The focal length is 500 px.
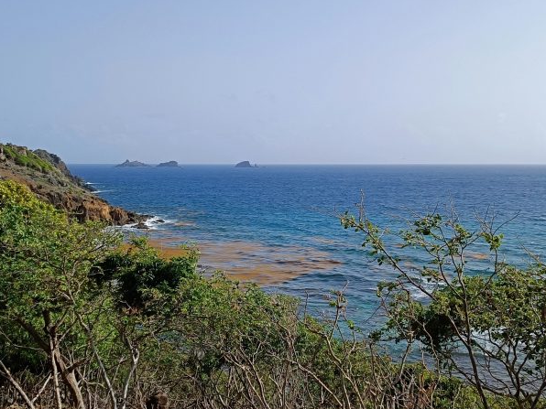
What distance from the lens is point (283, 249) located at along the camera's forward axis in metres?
44.6

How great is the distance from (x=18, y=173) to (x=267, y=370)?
53.8 meters

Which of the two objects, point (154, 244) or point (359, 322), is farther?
point (154, 244)

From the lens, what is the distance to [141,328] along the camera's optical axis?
12.7m

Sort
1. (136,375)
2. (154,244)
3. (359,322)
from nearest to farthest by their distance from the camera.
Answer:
(136,375), (359,322), (154,244)

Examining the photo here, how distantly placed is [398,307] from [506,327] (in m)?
1.81

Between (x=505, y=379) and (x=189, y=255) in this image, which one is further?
(x=505, y=379)

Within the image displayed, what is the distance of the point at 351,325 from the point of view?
798 centimetres

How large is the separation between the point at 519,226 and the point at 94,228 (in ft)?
177

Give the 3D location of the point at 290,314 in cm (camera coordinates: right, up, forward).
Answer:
(36, -219, 990)

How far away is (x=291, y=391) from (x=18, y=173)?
2279 inches

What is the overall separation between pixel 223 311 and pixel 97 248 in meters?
3.24

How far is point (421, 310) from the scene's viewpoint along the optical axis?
13.9m

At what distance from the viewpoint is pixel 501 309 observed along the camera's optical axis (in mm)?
8067

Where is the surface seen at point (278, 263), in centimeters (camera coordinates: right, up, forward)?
(39, -460, 3835)

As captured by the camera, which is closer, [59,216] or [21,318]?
[21,318]

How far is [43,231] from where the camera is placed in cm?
1165

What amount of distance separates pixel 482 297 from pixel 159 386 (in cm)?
871

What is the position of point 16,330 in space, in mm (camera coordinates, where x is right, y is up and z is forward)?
(-6419, -3159, 12469)

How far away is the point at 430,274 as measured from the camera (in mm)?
7826

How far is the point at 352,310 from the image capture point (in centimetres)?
2599

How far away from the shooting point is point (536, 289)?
756cm

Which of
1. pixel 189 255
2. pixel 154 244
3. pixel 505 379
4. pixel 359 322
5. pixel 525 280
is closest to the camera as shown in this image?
pixel 525 280
